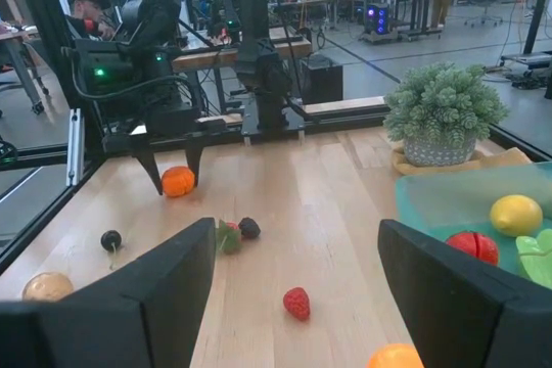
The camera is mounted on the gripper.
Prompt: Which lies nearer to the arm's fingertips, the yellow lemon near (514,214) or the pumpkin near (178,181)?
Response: The yellow lemon.

